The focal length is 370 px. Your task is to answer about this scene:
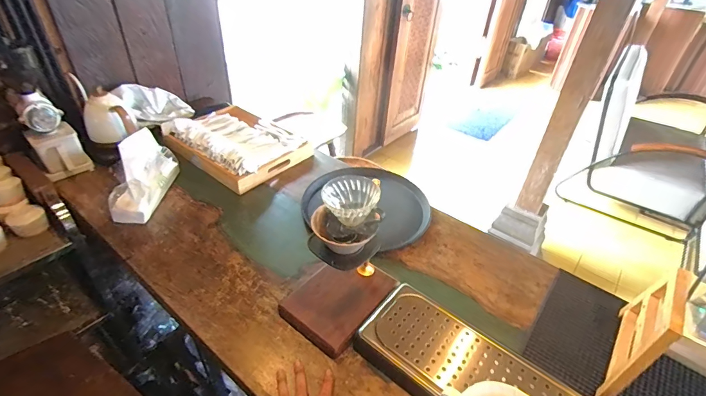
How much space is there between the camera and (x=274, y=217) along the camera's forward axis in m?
1.005

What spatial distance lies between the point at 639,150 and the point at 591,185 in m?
0.335

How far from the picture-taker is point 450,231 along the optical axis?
38.14 inches

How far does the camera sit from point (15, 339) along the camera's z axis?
115.8cm

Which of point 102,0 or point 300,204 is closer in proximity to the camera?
point 300,204

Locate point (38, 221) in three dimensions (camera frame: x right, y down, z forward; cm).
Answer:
(-91.2, 6.7, 106.4)

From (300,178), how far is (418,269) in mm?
490

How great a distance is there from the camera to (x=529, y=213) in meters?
1.872

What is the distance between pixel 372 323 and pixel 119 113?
3.534 ft

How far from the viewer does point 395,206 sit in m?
1.004

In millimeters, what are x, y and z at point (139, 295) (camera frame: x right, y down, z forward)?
(-779, 356, 1337)

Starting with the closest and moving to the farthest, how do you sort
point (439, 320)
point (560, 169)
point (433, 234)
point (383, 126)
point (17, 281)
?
point (439, 320) < point (433, 234) < point (17, 281) < point (560, 169) < point (383, 126)

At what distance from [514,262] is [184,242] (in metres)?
0.829

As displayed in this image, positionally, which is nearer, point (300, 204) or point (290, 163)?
point (300, 204)

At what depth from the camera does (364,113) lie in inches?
107.10

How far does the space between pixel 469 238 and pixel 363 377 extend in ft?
1.510

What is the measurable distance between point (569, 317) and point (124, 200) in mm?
1131

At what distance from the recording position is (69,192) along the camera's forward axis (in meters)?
1.148

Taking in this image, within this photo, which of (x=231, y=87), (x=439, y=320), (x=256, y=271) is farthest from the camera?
(x=231, y=87)

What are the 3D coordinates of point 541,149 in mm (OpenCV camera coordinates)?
(871, -222, 1714)

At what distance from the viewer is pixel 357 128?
272.0cm

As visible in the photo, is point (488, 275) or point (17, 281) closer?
point (488, 275)

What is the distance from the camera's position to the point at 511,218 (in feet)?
6.281
